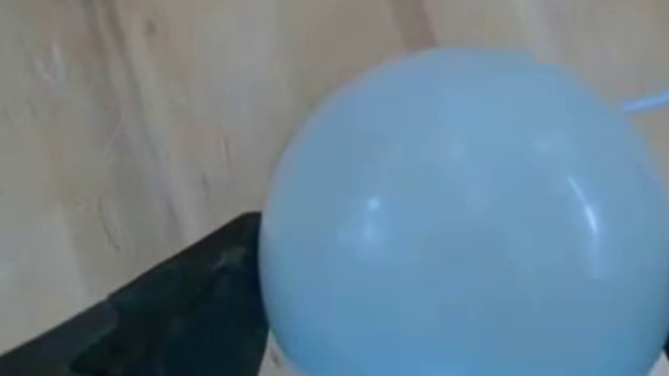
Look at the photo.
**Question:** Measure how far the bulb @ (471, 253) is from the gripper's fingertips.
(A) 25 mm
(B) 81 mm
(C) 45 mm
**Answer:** A

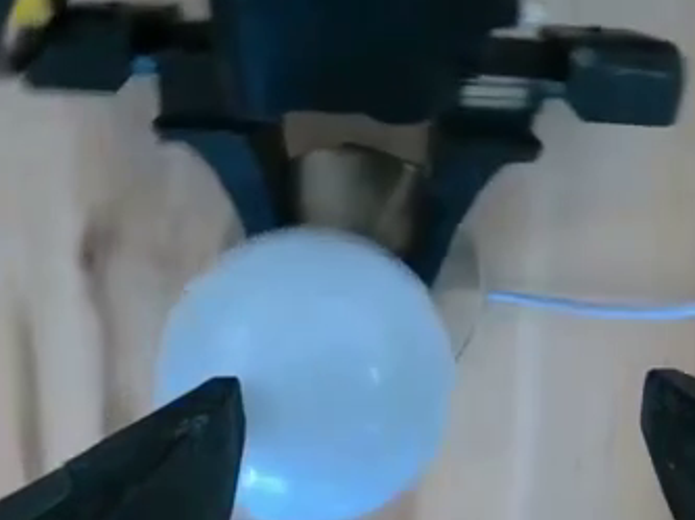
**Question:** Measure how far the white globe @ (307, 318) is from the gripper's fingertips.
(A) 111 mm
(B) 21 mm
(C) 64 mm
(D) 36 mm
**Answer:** D

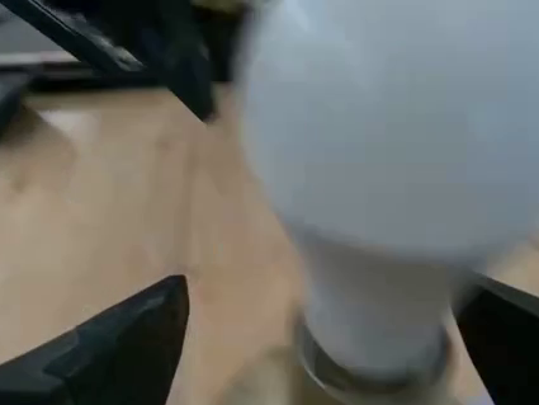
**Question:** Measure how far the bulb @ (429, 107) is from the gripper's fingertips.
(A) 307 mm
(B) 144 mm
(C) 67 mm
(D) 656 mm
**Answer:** C

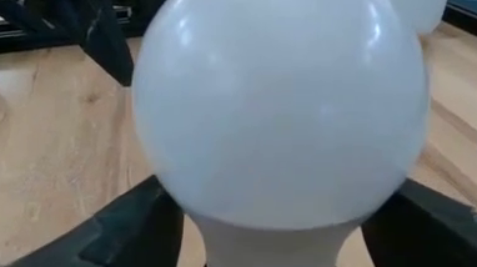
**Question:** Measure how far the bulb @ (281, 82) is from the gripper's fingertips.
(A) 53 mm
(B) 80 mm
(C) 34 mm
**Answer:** A

